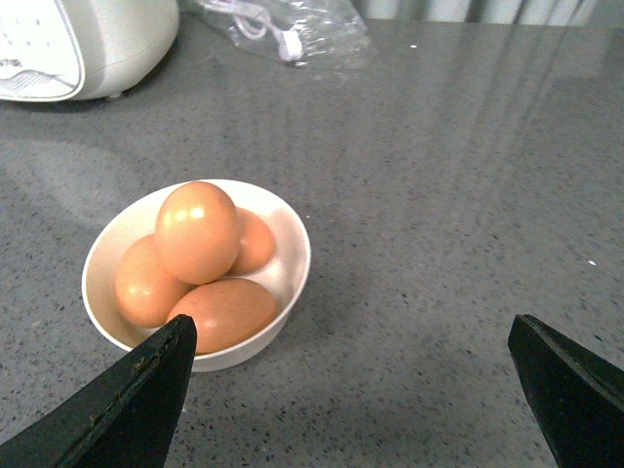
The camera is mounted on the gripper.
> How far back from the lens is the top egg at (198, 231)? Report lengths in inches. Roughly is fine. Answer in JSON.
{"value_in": 7}
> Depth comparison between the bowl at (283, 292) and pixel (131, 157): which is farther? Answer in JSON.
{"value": "pixel (131, 157)"}
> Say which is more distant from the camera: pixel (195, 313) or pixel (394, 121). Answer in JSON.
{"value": "pixel (394, 121)"}
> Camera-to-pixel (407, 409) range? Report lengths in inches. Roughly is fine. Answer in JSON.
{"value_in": 8}
